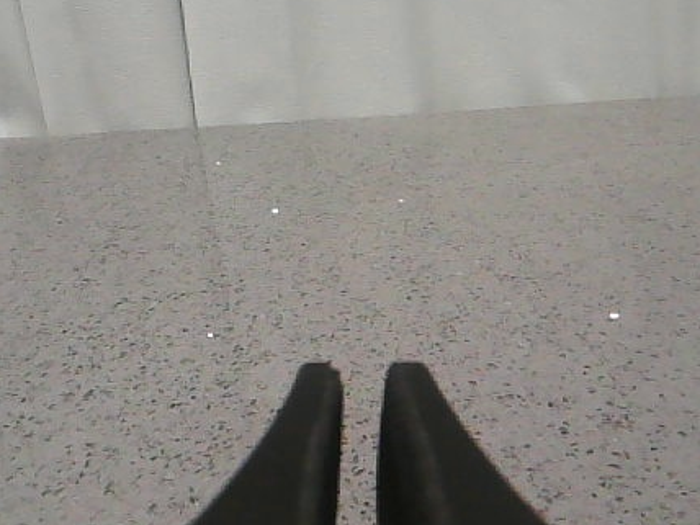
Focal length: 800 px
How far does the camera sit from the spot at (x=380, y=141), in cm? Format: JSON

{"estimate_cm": 57.1}

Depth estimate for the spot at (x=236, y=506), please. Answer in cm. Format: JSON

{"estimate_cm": 7.8}

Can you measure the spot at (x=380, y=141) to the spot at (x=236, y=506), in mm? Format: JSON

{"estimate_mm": 506}

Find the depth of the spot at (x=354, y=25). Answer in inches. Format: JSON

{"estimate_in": 23.8}

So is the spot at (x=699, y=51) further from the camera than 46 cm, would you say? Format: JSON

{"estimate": true}

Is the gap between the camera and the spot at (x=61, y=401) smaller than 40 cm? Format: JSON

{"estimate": true}

